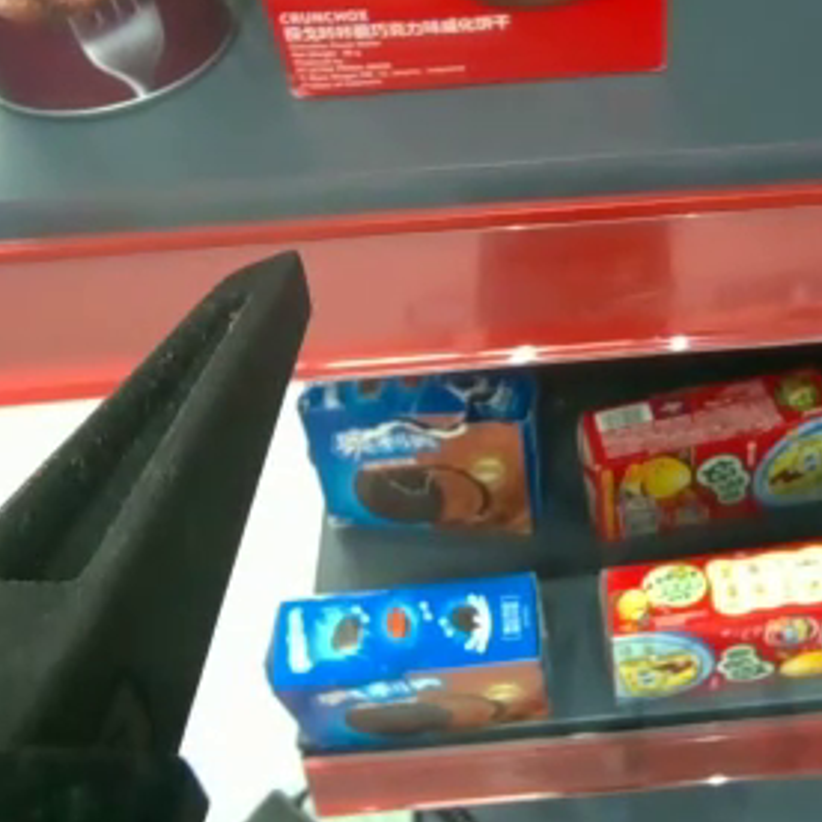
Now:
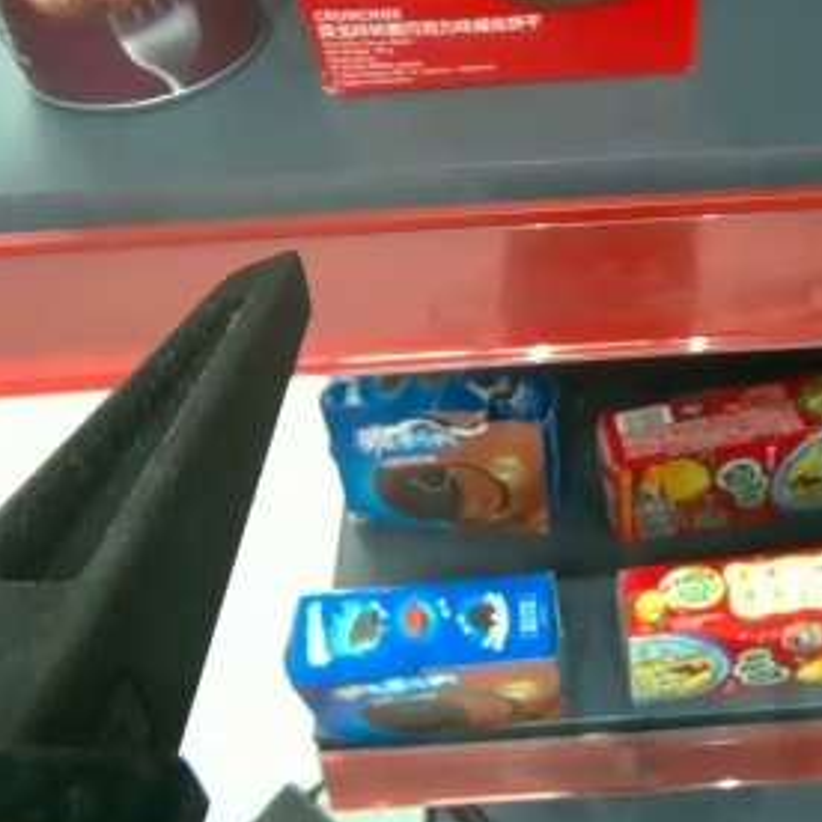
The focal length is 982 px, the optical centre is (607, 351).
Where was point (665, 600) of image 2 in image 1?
[648, 598]
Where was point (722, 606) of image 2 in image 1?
[704, 603]
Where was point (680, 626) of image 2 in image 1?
[663, 624]
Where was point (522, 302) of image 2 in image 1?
[500, 304]
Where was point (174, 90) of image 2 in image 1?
[138, 95]
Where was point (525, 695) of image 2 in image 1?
[509, 697]
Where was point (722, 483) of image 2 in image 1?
[703, 480]
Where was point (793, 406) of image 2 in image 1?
[773, 402]
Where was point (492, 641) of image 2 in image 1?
[475, 644]
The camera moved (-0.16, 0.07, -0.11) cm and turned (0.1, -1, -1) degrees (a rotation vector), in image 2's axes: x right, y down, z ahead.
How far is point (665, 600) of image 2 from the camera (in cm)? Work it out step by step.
In image 1: (648, 598)
Lens distortion: small
With the camera's turn undone = (648, 598) rotated by (-0.1, 1, 1) degrees = (661, 601)
Shift in x = 661 − 665 = -4 px, too small to triangulate
Depth by eye ≈ 40.9 cm
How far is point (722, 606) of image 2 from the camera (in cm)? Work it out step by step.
In image 1: (704, 603)
Lens distortion: small
With the camera's turn undone = (704, 603) rotated by (-0.1, 1, 1) degrees = (717, 607)
Shift in x = 717 − 722 = -5 px, too small to triangulate
Depth by eye ≈ 40.6 cm
